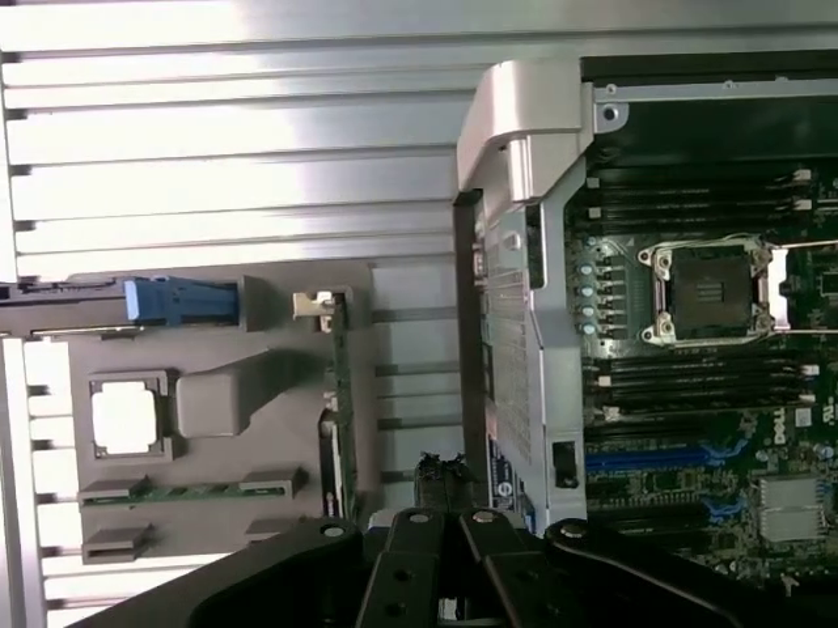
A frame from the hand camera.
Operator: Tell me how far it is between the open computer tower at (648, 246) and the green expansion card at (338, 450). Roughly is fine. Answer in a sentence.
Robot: Going straight from the open computer tower at (648, 246) to the green expansion card at (338, 450) covers 0.25 meters.
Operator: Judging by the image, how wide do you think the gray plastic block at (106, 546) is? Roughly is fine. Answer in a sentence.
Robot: Side to side, the width of the gray plastic block at (106, 546) is about 0.02 meters.
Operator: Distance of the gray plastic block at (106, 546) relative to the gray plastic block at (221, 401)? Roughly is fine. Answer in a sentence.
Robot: The real-world distance between the gray plastic block at (221, 401) and the gray plastic block at (106, 546) is approximately 0.21 meters.
